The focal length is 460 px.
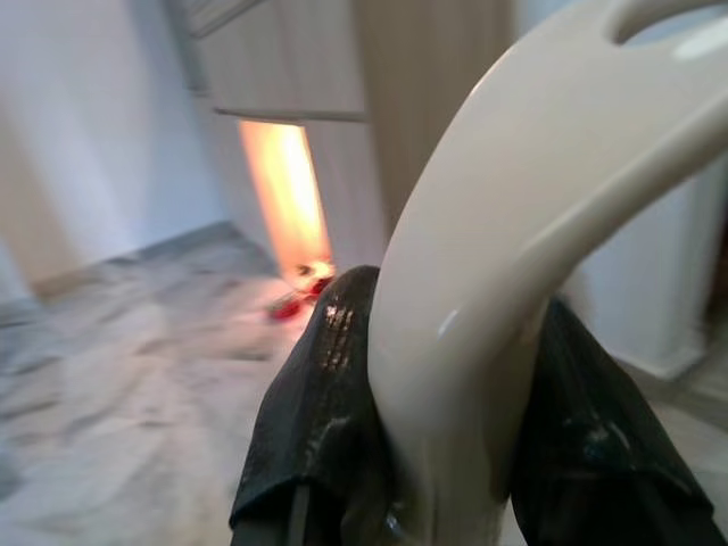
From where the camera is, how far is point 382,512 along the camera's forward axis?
6.1 centimetres

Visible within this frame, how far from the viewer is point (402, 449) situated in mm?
62

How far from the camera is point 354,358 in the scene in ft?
0.206

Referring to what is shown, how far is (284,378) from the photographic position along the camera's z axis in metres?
0.071

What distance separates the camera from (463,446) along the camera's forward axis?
60mm

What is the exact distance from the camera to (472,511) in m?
0.068

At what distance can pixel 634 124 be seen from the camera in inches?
2.36

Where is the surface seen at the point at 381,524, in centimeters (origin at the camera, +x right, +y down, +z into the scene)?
(0.2, 3.5, 6.2)

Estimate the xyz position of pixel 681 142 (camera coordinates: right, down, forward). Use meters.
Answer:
(0.039, -0.015, 0.057)

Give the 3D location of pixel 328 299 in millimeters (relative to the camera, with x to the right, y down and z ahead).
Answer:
(-7, 6, 80)

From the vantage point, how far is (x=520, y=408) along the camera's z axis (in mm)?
61

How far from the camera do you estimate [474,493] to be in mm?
66

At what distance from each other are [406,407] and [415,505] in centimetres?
1.7
